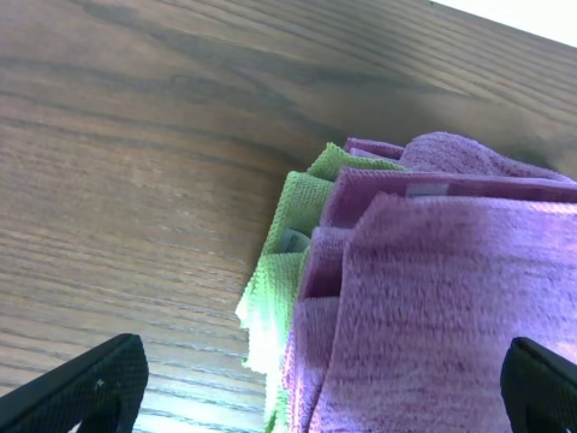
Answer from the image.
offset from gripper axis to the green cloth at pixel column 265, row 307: Left 25 mm, down 44 mm
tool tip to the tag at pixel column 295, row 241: 90 mm
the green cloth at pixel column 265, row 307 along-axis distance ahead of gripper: 72 mm
